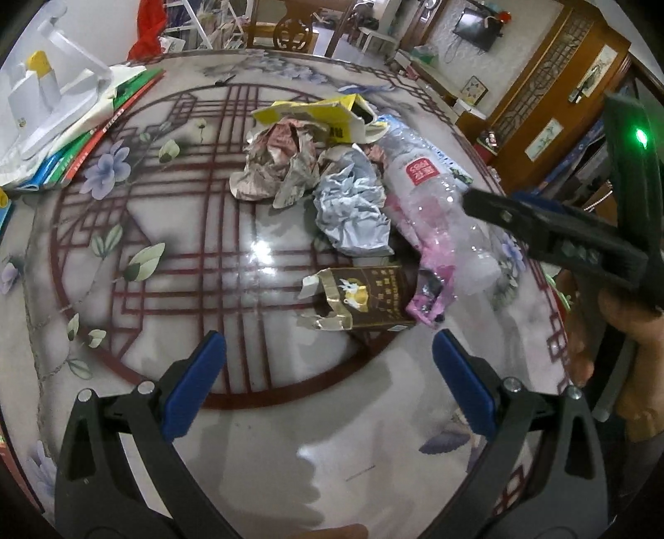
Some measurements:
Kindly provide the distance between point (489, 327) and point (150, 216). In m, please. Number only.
0.347

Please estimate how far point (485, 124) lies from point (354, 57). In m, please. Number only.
2.143

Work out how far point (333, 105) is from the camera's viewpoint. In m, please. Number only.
0.168

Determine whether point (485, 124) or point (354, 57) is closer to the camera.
point (485, 124)

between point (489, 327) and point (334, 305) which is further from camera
point (489, 327)

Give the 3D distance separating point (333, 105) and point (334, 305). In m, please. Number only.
0.145

